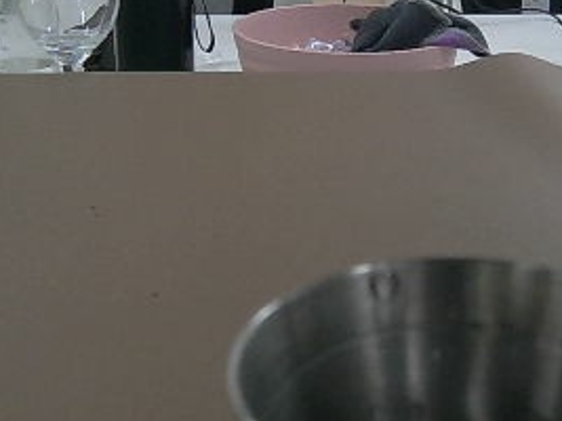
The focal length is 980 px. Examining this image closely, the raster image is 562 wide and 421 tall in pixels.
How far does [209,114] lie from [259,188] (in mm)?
122

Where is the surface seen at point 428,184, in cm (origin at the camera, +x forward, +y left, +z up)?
(47.6, -7.2, 1.3)

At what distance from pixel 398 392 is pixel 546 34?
1172 mm

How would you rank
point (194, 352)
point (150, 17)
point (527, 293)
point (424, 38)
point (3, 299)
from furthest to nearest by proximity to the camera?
1. point (150, 17)
2. point (424, 38)
3. point (3, 299)
4. point (194, 352)
5. point (527, 293)

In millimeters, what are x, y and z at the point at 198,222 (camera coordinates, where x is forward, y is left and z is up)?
(437, 36, -5)

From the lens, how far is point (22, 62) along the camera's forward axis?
77.9cm

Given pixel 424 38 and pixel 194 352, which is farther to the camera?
pixel 424 38

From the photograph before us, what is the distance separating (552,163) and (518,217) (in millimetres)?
78

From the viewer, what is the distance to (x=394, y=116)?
574mm

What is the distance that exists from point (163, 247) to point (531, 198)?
0.174 metres

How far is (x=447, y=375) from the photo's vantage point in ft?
0.490

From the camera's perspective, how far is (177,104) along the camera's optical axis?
1.963ft

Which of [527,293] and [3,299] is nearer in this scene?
[527,293]

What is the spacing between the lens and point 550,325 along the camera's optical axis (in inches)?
5.76

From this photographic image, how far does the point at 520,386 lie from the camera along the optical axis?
148 mm

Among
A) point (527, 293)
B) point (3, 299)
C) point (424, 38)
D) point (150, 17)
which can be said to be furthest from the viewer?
point (150, 17)

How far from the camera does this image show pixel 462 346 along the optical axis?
0.486 ft

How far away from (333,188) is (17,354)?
0.182m

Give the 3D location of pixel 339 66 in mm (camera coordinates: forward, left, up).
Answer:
(744, -45, 110)

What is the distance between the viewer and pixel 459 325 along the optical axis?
148 mm

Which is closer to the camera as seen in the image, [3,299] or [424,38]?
[3,299]

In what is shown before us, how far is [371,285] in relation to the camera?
15.5cm

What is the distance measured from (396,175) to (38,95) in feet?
0.823
